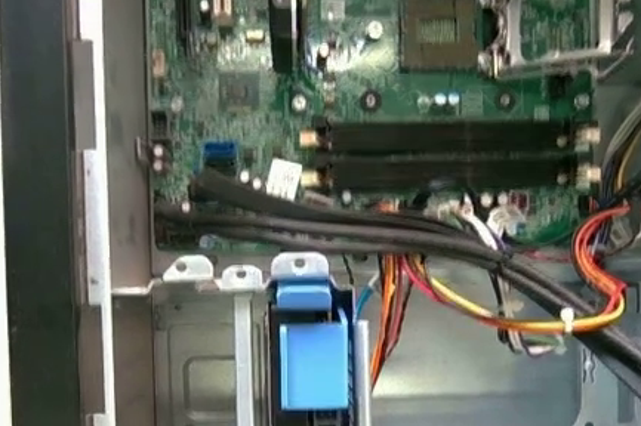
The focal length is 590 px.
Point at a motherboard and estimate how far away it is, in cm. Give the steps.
Location: (332, 71)
Edge pixels: (150, 86), (593, 90)
Apparent span = √((593 - 150)² + (90 - 86)²) = 443 px
Real span ≈ 24.5 cm
Depth = focal length × real span / apparent span = 590 × 24.5 / 443 = 32.6 cm
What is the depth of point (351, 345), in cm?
19.4
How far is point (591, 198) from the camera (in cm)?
32.1
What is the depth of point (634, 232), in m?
0.290
